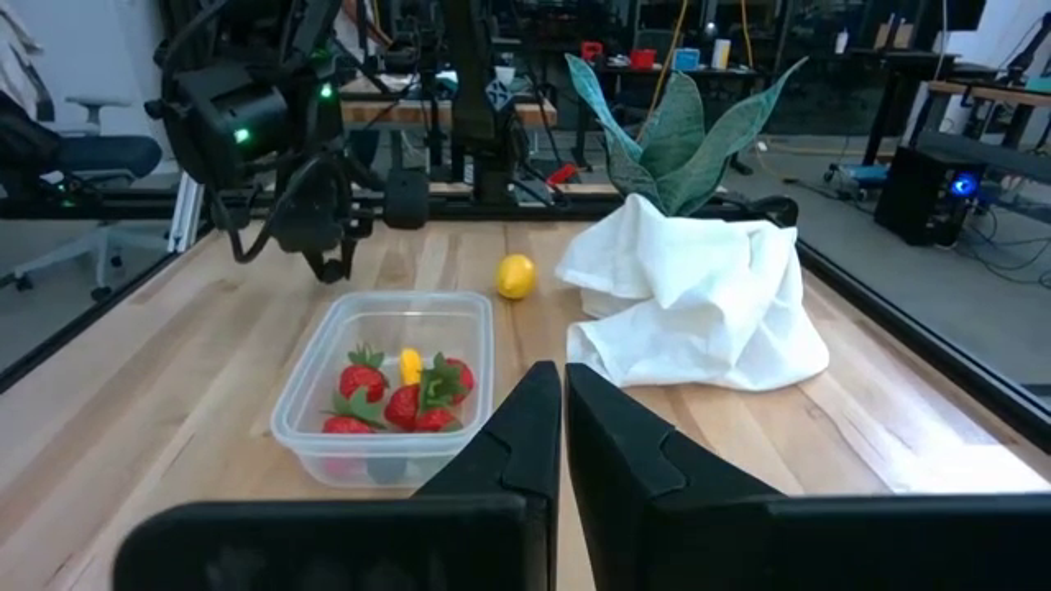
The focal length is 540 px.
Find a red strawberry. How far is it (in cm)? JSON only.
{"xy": [403, 404], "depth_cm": 33.1}
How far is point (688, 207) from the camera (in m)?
0.462
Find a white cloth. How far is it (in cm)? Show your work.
Position in the image: (687, 281)
Opposite edges: (581, 290), (801, 295)
Size in the image = sqrt((801 - 581)**2 + (295 - 290)**2) = 220 px
True size ~ 18.0 cm
Depth = focal length * true size / size in the image = 540 * 18.0 / 220 = 44.2 cm
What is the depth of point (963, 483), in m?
0.327
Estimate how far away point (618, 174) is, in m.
0.454
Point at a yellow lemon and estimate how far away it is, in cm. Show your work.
Position in the image: (516, 273)
Opposite edges: (516, 255), (516, 299)
Size in the image = 299 - 255 = 44 px
True size ~ 4.3 cm
Depth = focal length * true size / size in the image = 540 * 4.3 / 44 = 52.8 cm
